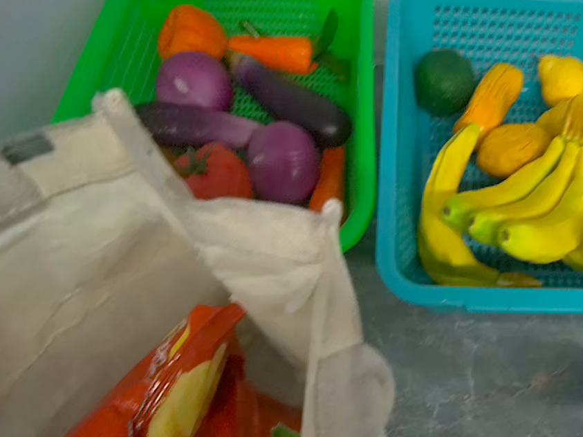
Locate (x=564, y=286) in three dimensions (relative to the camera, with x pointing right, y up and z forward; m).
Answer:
(0.255, -0.060, 0.388)

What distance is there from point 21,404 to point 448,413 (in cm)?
27.6

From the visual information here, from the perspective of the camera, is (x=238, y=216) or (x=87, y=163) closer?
(x=238, y=216)

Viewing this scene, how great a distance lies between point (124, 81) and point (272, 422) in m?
0.352

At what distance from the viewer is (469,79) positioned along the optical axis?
0.484 metres

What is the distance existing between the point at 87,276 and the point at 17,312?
0.032 m

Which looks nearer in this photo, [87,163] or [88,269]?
[87,163]

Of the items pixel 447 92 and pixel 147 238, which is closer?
pixel 147 238

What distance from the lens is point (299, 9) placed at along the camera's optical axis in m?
0.579

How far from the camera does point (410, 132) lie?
46.8 centimetres

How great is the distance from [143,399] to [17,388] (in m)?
0.065

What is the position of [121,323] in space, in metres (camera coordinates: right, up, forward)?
(-0.094, -0.060, 0.319)

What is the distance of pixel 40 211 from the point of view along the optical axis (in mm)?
253

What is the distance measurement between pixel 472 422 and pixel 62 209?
30.8cm

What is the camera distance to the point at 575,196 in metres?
0.365

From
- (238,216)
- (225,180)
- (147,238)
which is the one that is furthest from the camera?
(225,180)

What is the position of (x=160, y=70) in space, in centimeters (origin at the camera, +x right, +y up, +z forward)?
(-12.2, 14.0, 54.0)

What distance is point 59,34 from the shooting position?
1.712 ft

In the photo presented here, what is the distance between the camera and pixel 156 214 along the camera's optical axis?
272 mm

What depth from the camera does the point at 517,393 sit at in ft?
1.163

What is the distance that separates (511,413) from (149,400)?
26.7cm

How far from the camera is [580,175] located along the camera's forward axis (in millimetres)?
371

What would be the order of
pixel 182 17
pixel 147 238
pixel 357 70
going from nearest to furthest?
pixel 147 238
pixel 357 70
pixel 182 17
